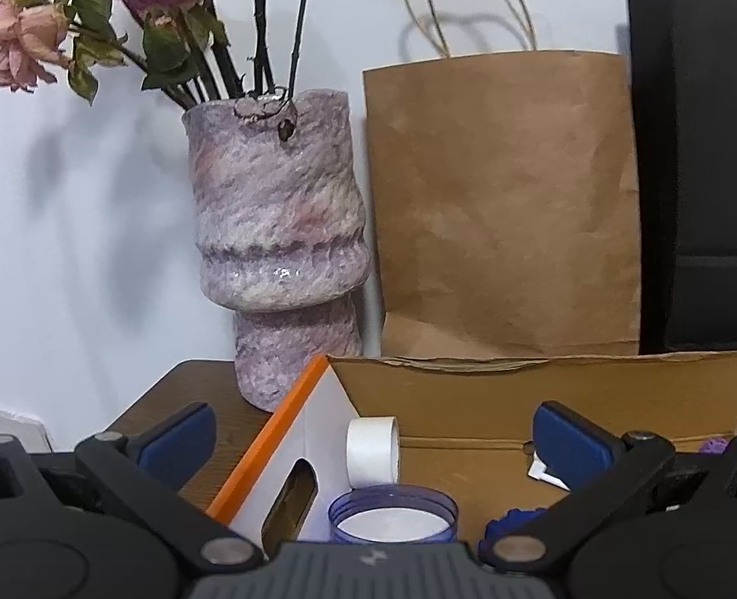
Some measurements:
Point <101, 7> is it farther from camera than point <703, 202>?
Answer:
Yes.
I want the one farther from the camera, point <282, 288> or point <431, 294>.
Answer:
Point <431, 294>.
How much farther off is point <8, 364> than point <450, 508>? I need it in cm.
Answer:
Around 38.0 cm.
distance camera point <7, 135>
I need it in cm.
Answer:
Around 49.6 cm.
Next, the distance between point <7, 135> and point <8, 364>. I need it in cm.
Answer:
Around 35.7 cm.
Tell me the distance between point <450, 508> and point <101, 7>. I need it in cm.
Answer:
Around 44.5 cm.
